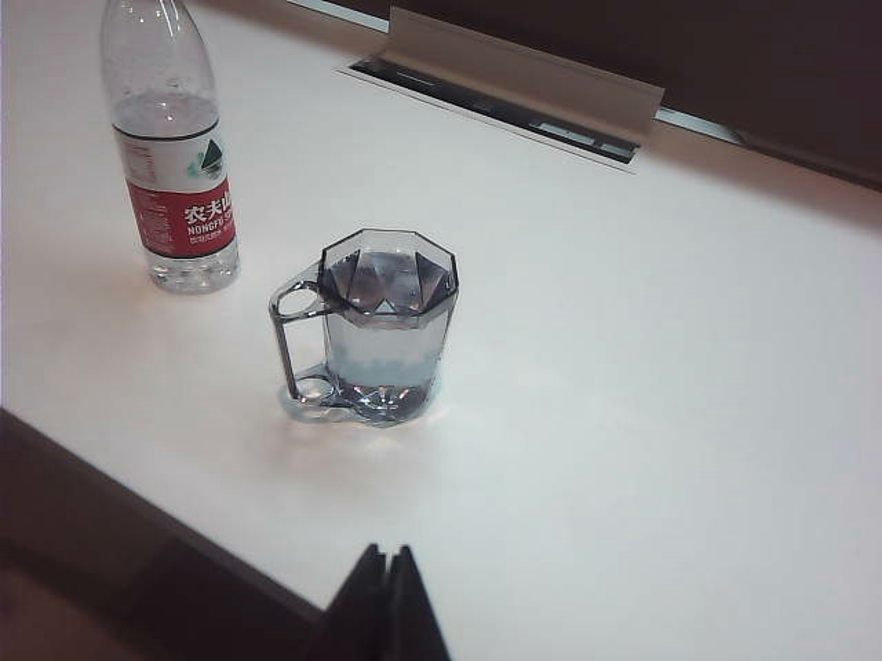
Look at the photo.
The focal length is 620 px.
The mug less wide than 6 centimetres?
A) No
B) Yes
A
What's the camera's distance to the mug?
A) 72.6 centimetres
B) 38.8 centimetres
B
